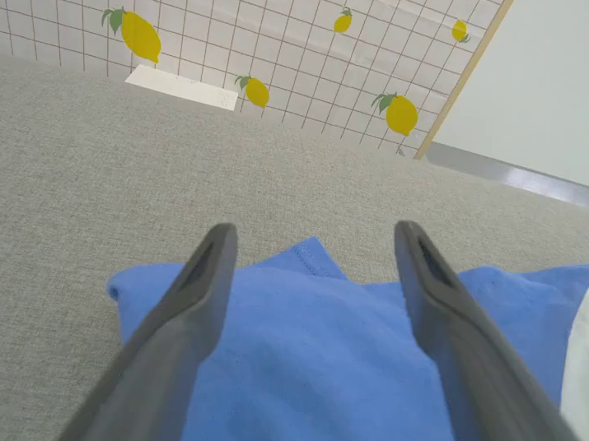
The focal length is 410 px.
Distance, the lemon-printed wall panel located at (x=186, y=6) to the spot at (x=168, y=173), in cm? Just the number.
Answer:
61.8
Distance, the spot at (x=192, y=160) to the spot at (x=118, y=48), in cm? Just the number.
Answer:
66.4
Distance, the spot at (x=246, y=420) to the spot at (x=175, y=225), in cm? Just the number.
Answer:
13.1
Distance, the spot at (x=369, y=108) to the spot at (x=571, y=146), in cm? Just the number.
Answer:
68.9
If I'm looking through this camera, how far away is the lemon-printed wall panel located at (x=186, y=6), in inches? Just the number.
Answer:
30.0
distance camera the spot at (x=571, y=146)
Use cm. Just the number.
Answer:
114.7
